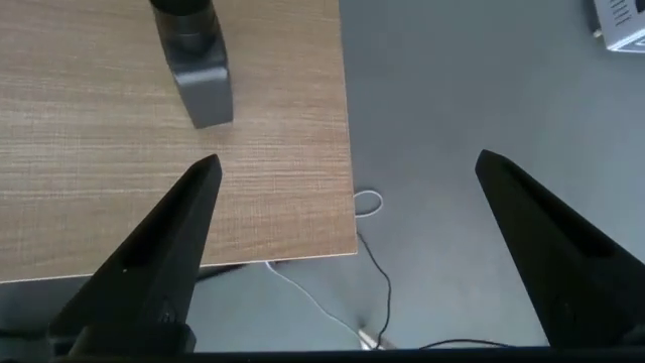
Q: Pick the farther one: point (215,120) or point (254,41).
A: point (254,41)
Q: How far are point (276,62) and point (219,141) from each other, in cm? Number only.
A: 10.1
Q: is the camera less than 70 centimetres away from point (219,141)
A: yes
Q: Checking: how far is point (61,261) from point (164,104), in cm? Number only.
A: 15.2
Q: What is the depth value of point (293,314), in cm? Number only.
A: 104.6
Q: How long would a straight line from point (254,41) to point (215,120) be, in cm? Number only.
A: 10.0
